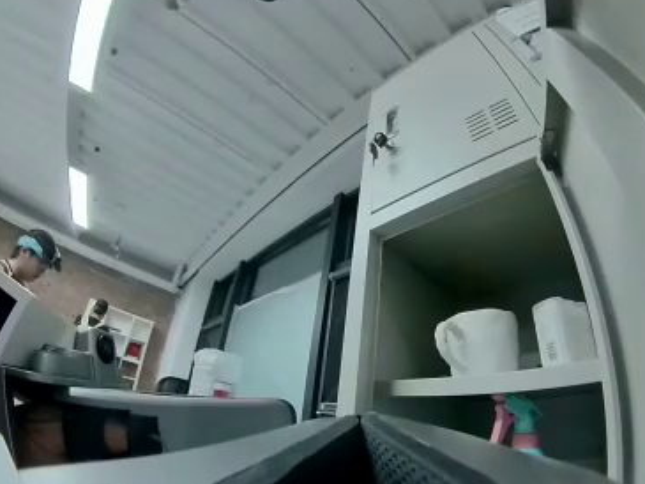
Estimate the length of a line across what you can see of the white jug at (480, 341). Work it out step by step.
True span ~ 10.4 cm
Edge pixels: (438, 347), (517, 337)
Apparent span = sqrt((517 - 438)**2 + (347 - 337)**2) = 80 px
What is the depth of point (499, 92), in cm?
32.1
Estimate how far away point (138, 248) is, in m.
3.43
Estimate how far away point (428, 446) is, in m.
0.08
